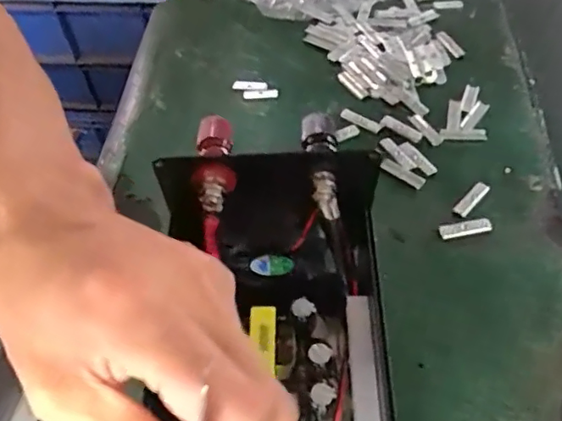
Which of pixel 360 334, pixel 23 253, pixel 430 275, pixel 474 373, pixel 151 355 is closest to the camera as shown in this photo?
pixel 151 355

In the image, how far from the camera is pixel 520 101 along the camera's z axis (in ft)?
1.258

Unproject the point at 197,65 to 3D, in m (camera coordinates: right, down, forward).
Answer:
(-0.064, -0.112, 0.422)

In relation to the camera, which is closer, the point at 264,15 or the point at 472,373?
the point at 472,373

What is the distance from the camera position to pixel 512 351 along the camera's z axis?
11.09 inches

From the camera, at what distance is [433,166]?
13.93 inches

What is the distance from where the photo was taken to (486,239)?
321mm

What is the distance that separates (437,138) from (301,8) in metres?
0.171

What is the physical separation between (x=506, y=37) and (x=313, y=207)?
0.272 m

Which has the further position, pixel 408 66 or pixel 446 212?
pixel 408 66

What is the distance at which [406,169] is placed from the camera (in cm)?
35.4

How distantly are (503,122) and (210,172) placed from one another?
23.3cm

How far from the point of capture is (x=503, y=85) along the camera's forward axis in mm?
398

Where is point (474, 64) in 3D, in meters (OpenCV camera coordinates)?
(0.146, -0.110, 0.411)

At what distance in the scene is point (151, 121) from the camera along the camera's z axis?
44.2 cm

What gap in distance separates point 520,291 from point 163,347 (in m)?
0.225

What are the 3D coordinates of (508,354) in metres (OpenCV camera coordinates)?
(0.118, 0.075, 0.281)

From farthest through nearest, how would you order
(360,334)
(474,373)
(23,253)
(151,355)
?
(474,373) → (360,334) → (23,253) → (151,355)

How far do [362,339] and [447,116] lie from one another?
201 mm

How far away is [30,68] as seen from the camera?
29.0 centimetres

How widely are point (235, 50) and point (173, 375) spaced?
0.331 meters

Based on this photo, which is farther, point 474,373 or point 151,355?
point 474,373

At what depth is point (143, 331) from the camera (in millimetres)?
146
